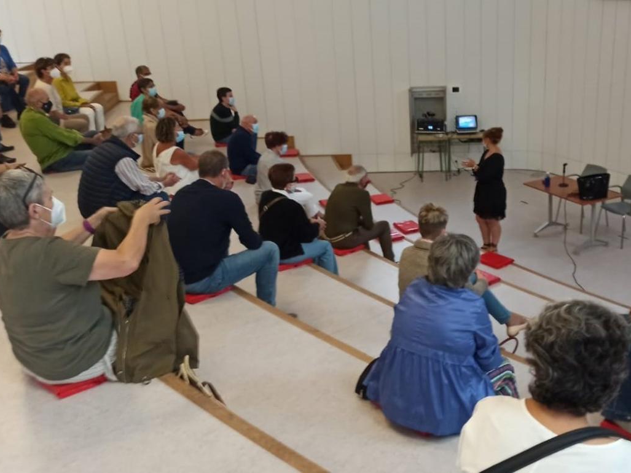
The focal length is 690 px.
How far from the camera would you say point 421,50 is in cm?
1072

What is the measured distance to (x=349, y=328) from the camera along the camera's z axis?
489 centimetres

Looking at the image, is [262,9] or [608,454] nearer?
[608,454]

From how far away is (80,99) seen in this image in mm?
9298

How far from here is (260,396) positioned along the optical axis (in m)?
3.66

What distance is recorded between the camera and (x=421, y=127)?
424 inches

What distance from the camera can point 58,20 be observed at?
11.2 m

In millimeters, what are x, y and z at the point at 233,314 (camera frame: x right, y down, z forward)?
(-545, 514, 4581)

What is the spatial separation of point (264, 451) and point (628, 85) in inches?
313

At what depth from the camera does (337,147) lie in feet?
37.3

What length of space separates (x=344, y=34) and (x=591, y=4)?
3531 mm

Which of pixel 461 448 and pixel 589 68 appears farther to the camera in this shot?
pixel 589 68

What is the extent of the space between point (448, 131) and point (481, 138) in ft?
1.69

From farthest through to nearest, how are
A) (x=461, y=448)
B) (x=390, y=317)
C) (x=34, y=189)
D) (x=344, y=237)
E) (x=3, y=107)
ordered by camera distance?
1. (x=3, y=107)
2. (x=344, y=237)
3. (x=390, y=317)
4. (x=34, y=189)
5. (x=461, y=448)

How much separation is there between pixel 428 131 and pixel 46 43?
6.40m

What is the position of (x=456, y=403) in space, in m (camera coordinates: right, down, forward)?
(0.67, 0.79, 3.31)

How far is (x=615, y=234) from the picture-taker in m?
8.34

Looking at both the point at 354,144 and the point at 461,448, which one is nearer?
the point at 461,448

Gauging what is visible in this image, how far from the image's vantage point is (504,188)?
7609 millimetres

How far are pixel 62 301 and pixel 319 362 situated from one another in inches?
60.7

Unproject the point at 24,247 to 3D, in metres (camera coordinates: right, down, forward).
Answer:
(-1.25, 0.05, 2.96)

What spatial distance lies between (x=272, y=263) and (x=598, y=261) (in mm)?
4247

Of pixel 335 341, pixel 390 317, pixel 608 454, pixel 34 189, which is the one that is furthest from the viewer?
pixel 390 317
